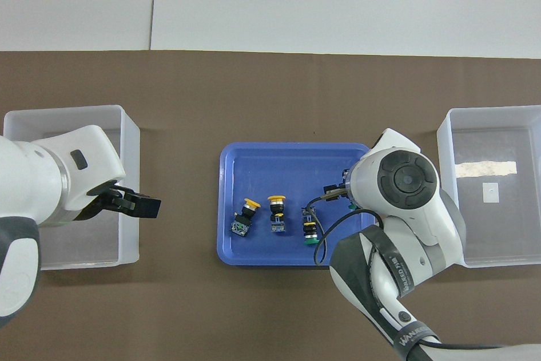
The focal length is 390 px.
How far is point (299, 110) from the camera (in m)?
0.914
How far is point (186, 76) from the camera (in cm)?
92.4
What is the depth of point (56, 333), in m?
0.822
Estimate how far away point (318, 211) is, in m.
0.867
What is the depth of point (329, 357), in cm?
83.9
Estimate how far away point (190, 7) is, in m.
0.944
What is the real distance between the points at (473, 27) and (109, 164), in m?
0.884
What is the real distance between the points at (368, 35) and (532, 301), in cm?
71.3
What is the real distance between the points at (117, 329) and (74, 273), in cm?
15.7
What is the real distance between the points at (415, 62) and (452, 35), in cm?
11.4
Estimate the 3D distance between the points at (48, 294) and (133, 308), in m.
0.188
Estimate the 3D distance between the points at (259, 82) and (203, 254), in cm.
41.9
